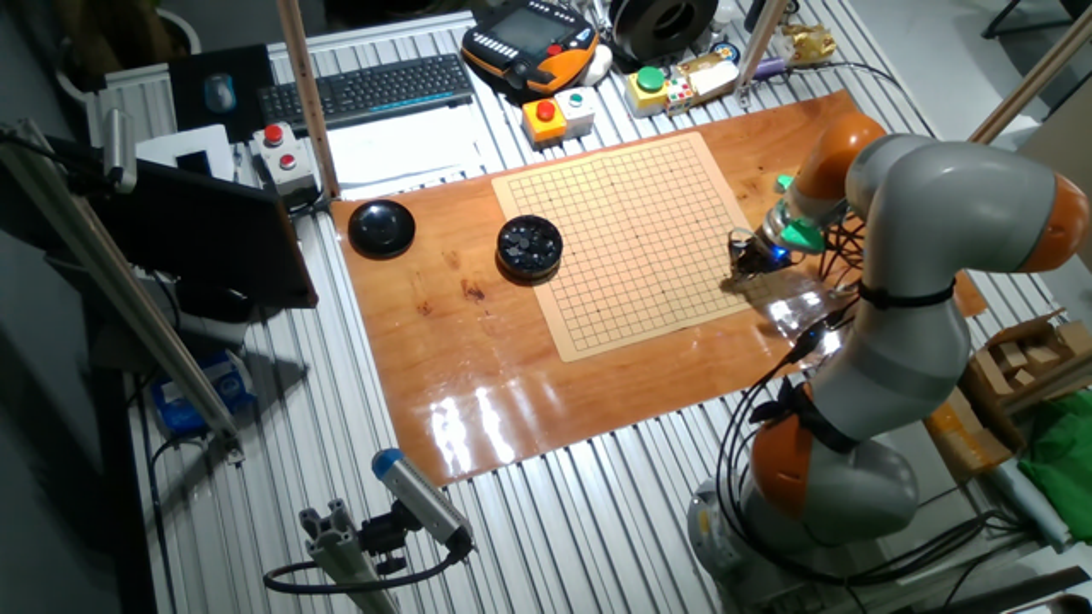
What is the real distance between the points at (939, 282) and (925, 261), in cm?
3.2
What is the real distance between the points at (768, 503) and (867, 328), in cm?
26.1
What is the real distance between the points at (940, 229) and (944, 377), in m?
0.18
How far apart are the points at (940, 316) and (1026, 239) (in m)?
0.11
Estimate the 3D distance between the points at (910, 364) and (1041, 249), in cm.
17.7
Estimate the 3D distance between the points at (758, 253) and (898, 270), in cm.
60.7
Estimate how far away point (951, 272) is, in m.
0.84
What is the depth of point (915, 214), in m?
0.82
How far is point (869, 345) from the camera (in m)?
0.91
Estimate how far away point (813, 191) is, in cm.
124.4
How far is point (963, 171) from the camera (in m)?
0.80
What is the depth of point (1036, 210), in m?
0.79
